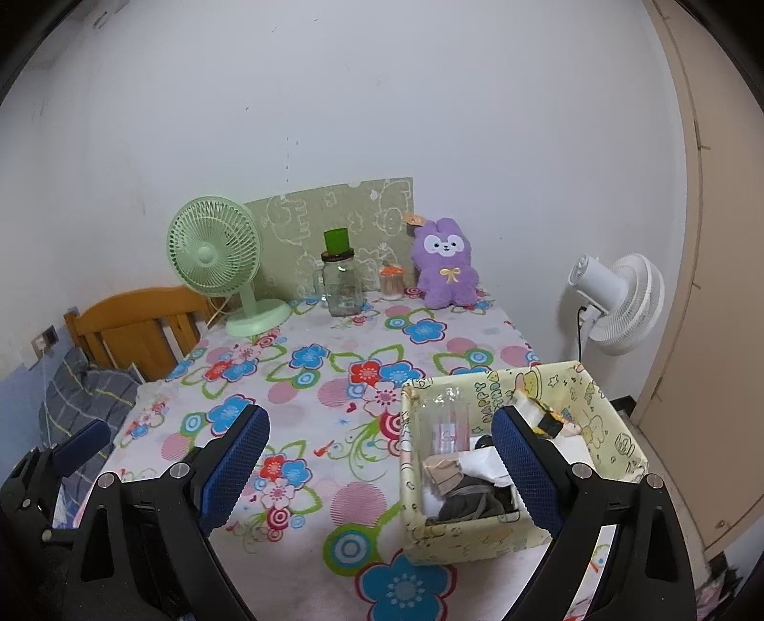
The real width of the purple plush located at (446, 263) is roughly 13 cm.
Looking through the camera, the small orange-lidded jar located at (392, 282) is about 68 cm away.
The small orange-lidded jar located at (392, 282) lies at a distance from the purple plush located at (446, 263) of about 14 cm.
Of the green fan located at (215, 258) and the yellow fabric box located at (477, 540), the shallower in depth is the yellow fabric box.
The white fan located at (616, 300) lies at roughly 56 cm from the camera.
